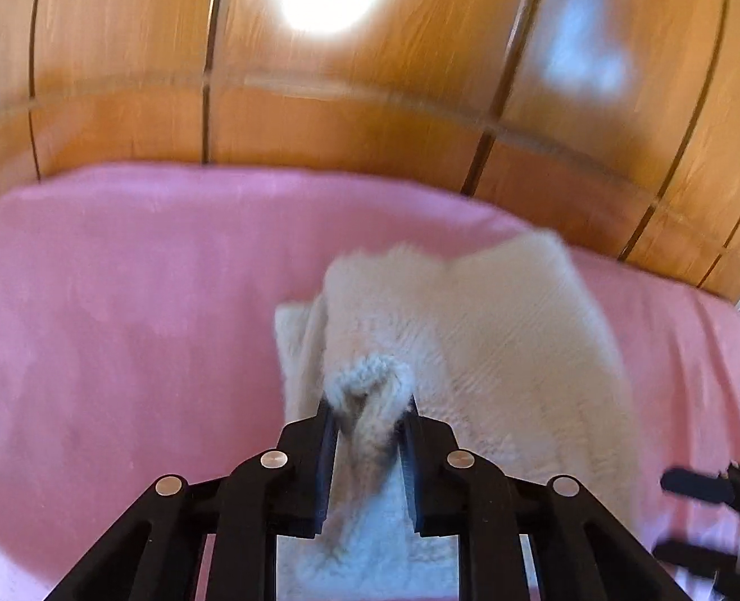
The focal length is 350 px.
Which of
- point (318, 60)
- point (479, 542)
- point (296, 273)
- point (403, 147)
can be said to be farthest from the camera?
point (403, 147)

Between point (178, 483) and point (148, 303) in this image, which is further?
point (148, 303)

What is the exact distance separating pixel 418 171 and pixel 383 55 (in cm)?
17.9

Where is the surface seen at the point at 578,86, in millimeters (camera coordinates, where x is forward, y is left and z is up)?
(367, -305, 316)

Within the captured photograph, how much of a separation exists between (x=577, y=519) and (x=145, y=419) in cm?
22.9

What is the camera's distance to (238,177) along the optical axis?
40.7 cm

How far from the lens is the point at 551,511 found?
0.190 feet

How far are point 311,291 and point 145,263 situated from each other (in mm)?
161

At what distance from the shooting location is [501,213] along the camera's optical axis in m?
0.509

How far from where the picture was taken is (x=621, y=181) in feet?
1.524

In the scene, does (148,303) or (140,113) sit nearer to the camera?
(148,303)

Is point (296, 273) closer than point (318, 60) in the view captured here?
Yes

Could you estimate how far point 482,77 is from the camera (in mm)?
380

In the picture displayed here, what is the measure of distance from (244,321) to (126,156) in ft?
1.349

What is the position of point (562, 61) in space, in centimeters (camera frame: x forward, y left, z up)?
(34.5, -27.1, 33.9)

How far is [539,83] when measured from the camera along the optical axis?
376mm

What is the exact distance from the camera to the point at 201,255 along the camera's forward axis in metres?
0.294

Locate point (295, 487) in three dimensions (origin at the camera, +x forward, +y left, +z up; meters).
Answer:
(0.070, 0.017, -0.043)

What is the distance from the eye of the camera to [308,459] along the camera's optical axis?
0.080m

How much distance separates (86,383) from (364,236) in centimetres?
30.0

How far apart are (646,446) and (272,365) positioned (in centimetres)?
35.0

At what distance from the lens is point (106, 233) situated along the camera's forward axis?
0.285 meters

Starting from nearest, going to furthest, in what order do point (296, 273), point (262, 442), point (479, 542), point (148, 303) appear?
1. point (479, 542)
2. point (262, 442)
3. point (148, 303)
4. point (296, 273)
